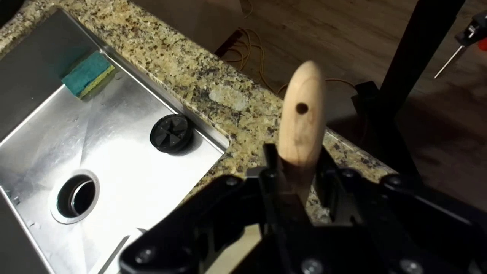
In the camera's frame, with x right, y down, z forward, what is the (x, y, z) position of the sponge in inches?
(-14.2, -6.6, 26.3)
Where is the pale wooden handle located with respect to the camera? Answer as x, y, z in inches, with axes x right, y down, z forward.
(1.1, -0.3, 5.3)
